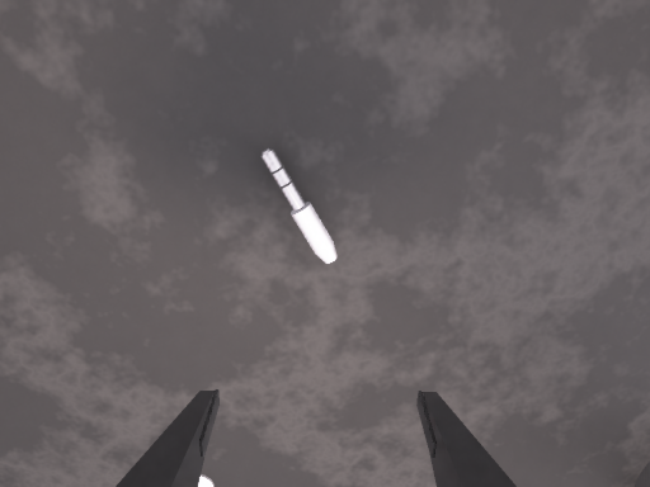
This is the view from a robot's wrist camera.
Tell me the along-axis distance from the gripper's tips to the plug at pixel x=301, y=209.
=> 0.109 m
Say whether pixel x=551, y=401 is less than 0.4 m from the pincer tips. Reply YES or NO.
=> YES
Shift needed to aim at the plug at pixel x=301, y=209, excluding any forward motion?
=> left 0.008 m; up 0.013 m
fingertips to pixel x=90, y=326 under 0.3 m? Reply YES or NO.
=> YES
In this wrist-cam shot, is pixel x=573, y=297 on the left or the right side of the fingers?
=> right
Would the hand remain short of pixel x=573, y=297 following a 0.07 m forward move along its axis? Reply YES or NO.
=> YES
